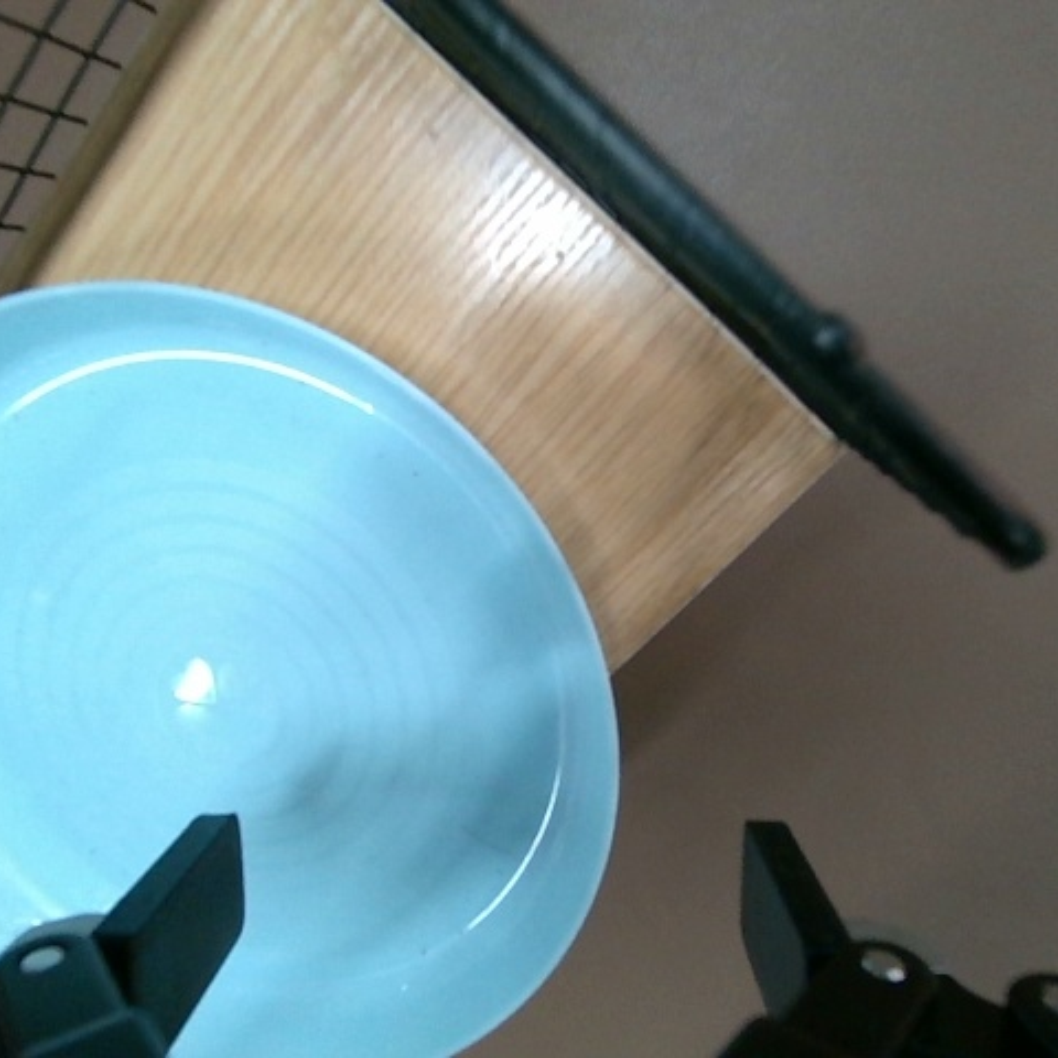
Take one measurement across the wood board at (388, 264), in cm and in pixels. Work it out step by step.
Physical size: about 14.9 cm
Edges: (121, 92), (777, 516)
Apparent size = sqrt((777 - 121)^2 + (516 - 92)^2) = 781 px
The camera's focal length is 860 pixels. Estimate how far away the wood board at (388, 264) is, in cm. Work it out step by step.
Depth = focal length * physical size / apparent size = 860 * 14.9 / 781 = 16.4 cm
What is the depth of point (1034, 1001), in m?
0.097
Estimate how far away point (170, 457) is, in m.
0.174
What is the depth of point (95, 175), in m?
0.166
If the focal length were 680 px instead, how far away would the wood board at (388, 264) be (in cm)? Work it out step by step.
Depth = focal length * physical size / apparent size = 680 * 14.9 / 781 = 13.0 cm
